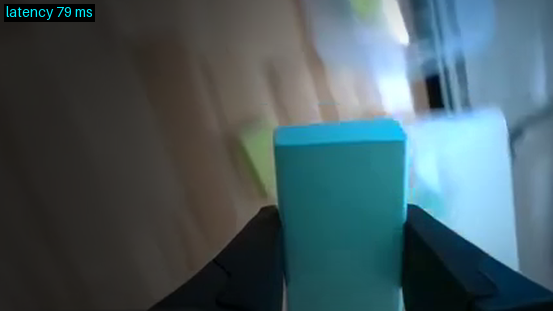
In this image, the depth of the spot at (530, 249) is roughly 97.2 inches.
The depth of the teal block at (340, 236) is 3.7 inches.
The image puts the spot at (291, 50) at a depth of 13.4 inches.
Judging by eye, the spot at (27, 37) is 9.4 inches from the camera.
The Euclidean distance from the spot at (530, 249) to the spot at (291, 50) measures 106.3 inches.
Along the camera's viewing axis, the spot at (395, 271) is 3.8 inches out.
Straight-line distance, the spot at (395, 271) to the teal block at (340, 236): 0.6 inches.
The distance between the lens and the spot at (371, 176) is 3.5 inches.
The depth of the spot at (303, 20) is 13.5 inches.
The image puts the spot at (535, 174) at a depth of 95.1 inches.
